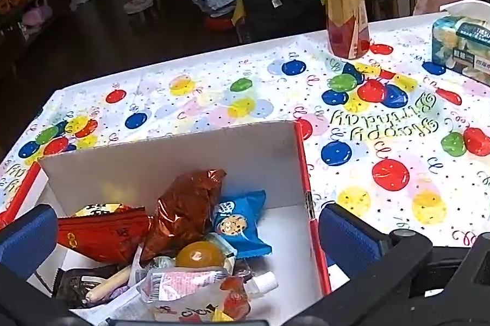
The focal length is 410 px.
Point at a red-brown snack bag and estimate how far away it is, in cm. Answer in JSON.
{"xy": [182, 220], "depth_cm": 35.2}
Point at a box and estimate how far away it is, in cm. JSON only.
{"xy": [478, 42], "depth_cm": 46.9}
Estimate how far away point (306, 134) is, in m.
0.516
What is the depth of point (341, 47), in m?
0.642
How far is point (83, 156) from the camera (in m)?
0.418
